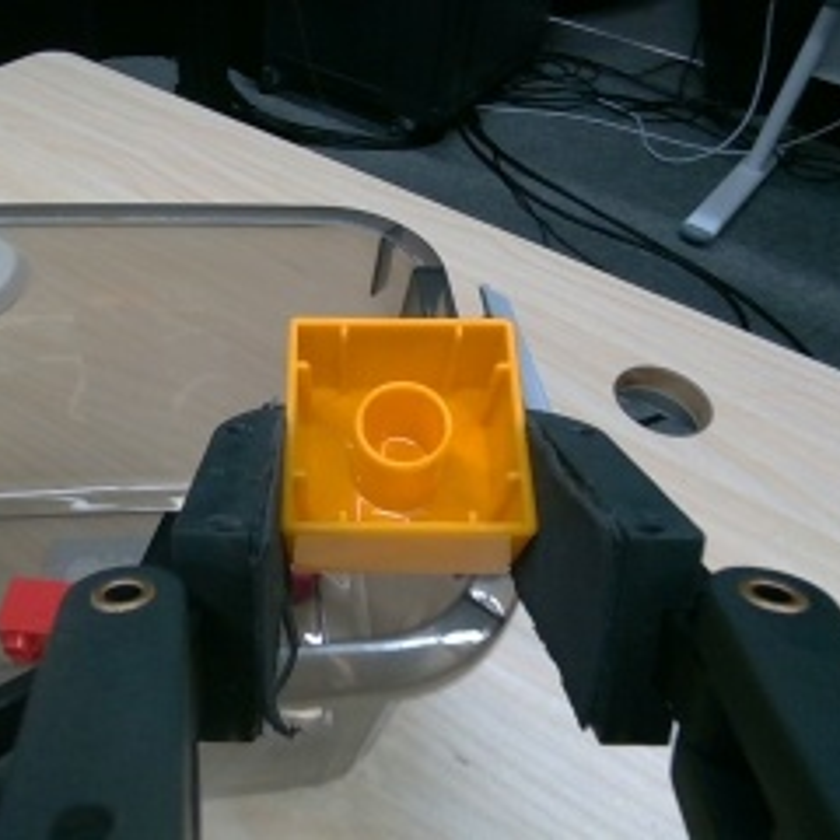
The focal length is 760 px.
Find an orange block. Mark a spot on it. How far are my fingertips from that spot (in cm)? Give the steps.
Where the fingertips would meet: at (397, 477), depth ≈ 11.2 cm
Orange block: at (407, 495), depth ≈ 10.0 cm
Forward = object depth − fingertip depth = 10.0 − 11.2 = -1.2 cm
Right of the fingertips ≈ 0.0 cm
Down from the fingertips ≈ 0.1 cm
Total distance = √(forward² + right² + down²) = √((-1.2)² + 0.0² + 0.1²) = 1.2 cm
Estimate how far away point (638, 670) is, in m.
0.075
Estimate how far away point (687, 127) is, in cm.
196.7
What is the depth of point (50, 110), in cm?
55.3
